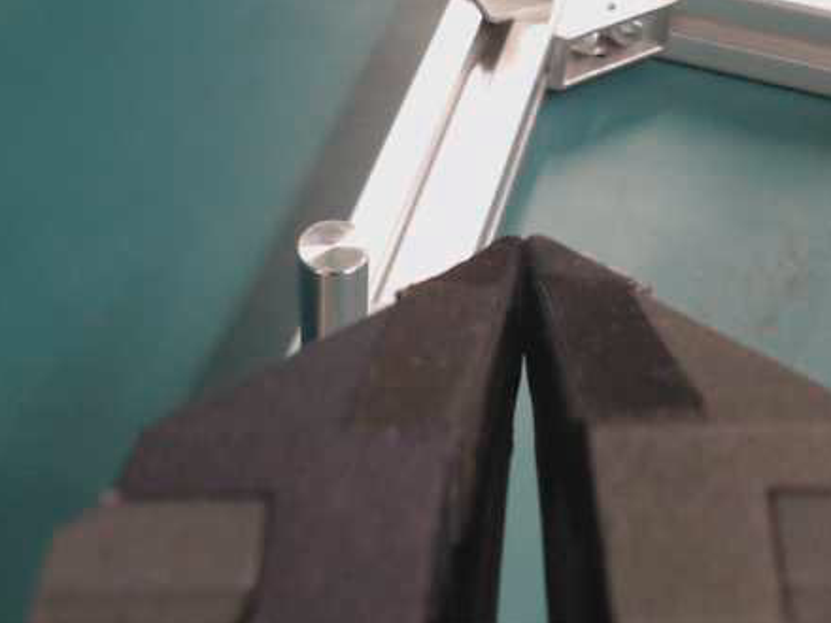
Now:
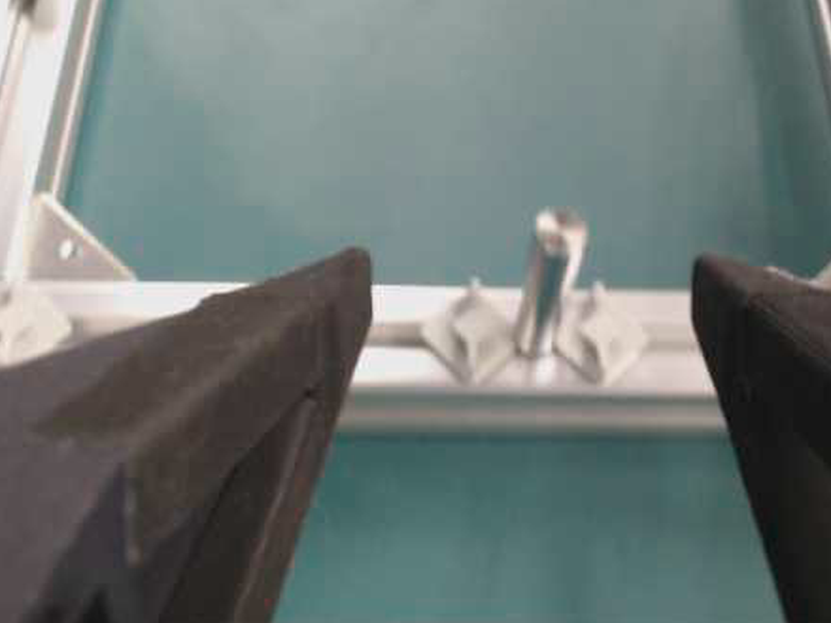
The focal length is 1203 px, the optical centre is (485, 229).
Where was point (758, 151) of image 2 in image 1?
out of view
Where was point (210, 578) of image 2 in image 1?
on the gripper
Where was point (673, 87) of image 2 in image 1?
out of view
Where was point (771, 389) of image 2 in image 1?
on the gripper
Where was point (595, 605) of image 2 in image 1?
out of view
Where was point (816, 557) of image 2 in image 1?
on the gripper
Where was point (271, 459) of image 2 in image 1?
on the gripper
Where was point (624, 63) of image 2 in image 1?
out of view
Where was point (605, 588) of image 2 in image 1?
out of view
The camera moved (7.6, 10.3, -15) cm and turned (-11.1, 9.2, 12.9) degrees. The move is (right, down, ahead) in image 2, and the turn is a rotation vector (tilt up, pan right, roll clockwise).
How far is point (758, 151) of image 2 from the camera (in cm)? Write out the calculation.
In image 1: out of view, so can't triangulate
Estimated depth ~ 39.3 cm
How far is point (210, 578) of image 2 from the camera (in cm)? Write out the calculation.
In image 1: it moves with the camera, so can't triangulate
Estimated depth ~ 12.6 cm
